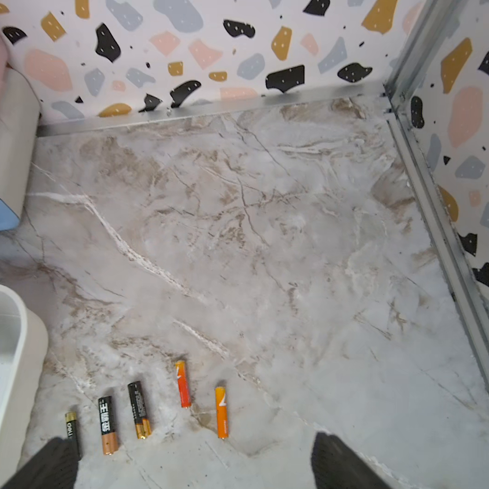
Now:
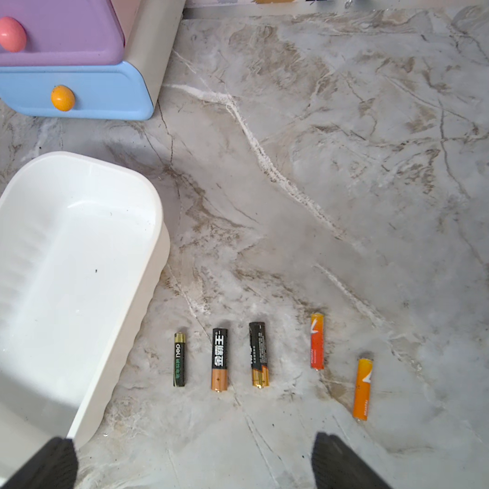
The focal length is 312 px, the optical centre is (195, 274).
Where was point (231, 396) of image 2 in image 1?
[123, 454]
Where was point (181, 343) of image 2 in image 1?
[73, 421]
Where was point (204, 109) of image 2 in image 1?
[66, 210]
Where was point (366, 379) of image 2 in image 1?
[221, 403]
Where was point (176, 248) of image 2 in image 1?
[57, 336]
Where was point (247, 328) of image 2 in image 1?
[127, 390]
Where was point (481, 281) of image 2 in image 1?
[286, 304]
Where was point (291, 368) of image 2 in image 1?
[168, 412]
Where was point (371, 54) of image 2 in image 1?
[188, 150]
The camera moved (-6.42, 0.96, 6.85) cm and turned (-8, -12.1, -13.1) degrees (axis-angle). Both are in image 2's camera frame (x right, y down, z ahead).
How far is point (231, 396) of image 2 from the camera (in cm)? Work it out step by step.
In image 1: (123, 454)
Lens distortion: small, but non-square pixels can throw off triangulation
Depth ≈ 26.6 cm
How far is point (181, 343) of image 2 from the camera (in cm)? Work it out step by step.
In image 1: (73, 421)
Lens distortion: small, but non-square pixels can throw off triangulation
Depth ≈ 27.9 cm
